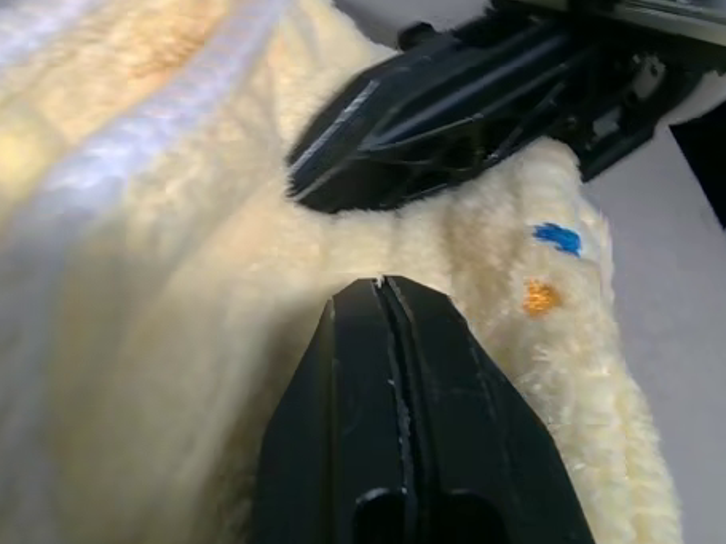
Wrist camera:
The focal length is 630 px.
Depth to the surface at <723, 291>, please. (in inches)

about 7.6 in

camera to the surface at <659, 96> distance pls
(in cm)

about 14.9 cm

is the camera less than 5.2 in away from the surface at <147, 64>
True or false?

true

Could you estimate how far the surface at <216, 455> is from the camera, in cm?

about 7.9 cm

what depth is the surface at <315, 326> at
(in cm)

about 9.9 cm

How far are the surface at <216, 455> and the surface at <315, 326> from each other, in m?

about 0.027 m

